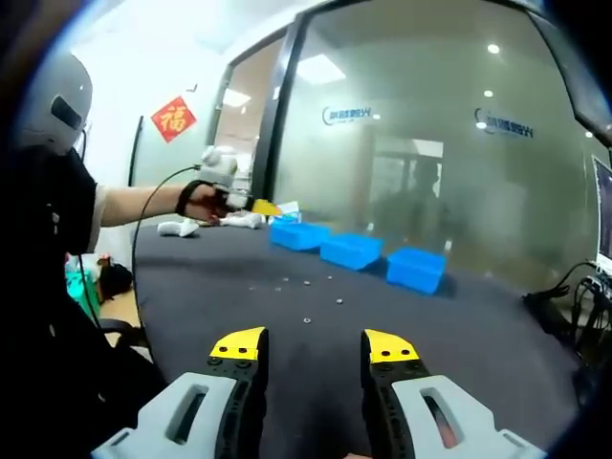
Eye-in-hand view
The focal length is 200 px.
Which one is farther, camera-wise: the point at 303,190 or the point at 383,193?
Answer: The more distant is the point at 303,190.
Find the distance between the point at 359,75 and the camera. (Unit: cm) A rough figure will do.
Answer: 68 centimetres.
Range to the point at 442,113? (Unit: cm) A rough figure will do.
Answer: Approximately 51 centimetres.
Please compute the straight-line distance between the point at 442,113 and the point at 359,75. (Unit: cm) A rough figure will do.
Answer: Around 42 centimetres, point to point.
